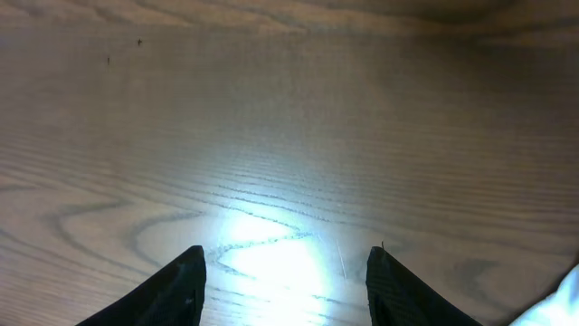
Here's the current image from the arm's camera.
**Question:** Distance of the point at x=174, y=274 from the lens?
**Answer:** ~71 mm.

**Question:** Am I right that the point at x=415, y=290 is closer to the camera than the point at x=332, y=173, or not? Return a boolean.
**Answer:** True

**Question:** What distance separates the point at x=25, y=174 from the camera?
**Answer:** ~327 mm.

**Question:** Compute the depth of the point at x=391, y=245 in camera coordinates.
**Answer:** ~265 mm.

**Question:** For this image, determine the depth of the point at x=329, y=18.
**Answer:** ~250 mm.

**Question:** Estimate how far the point at x=25, y=174 lies from the point at x=415, y=290 in the physical scene.
**Answer:** ~415 mm.

**Question:** Has the point at x=19, y=37 got more than 740 mm of space between it and the camera? Return a boolean.
**Answer:** False

